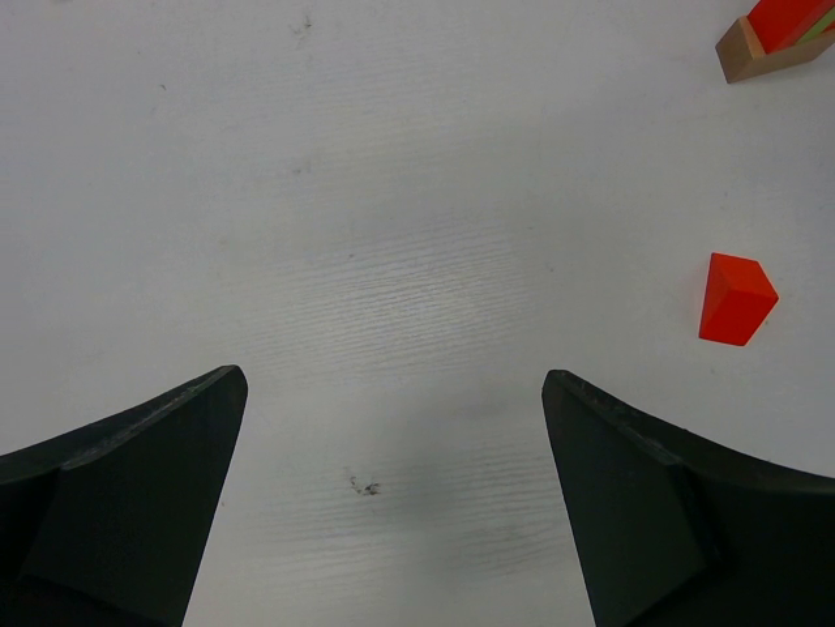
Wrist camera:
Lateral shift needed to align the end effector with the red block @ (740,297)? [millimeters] Best guess: 170 mm right.
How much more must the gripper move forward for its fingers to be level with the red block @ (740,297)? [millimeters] Approx. 90 mm.
